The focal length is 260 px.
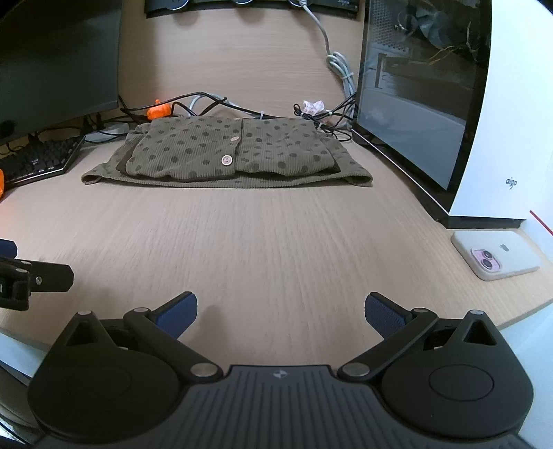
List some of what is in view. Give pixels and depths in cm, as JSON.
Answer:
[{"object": "tabletop", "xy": [270, 238], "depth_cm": 23.4}, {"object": "cardigan", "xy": [228, 154], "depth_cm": 31.2}]

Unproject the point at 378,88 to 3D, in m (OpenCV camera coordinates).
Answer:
(0.188, -0.290, 0.420)

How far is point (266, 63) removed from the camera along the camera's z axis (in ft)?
1.621

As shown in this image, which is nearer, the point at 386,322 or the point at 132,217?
the point at 386,322

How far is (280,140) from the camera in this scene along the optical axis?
0.385 m

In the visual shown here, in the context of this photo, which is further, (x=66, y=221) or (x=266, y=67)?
(x=266, y=67)

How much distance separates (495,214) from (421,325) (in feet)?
1.095

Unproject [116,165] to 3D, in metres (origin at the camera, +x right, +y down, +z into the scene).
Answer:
(-0.235, -0.102, 0.307)

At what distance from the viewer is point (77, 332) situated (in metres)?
0.063

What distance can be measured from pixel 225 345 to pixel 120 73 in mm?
644

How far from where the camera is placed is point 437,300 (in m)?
0.185

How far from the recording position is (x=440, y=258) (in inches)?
9.03

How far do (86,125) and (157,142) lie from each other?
34.5 cm

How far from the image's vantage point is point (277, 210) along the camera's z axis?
0.273m

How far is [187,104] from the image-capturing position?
1.698ft

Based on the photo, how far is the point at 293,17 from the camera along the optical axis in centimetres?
42.9

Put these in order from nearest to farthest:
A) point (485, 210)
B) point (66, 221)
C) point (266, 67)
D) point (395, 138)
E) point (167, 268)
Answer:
1. point (167, 268)
2. point (66, 221)
3. point (485, 210)
4. point (395, 138)
5. point (266, 67)

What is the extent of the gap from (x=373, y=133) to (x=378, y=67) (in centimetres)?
14.0
